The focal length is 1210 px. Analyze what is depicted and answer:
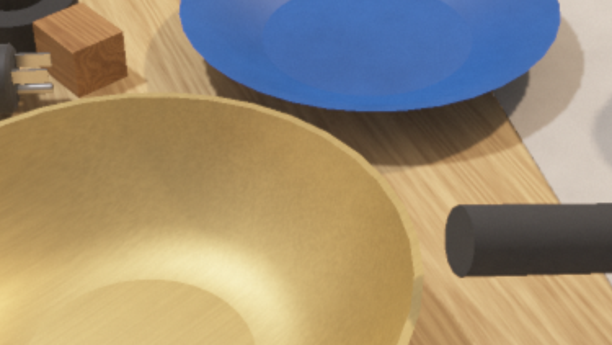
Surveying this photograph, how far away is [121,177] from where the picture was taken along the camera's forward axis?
1.498 feet

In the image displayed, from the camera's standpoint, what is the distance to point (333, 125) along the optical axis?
0.52m

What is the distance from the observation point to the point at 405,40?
567 millimetres

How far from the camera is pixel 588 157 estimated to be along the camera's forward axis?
1.654ft

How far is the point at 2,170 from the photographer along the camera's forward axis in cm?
44.1
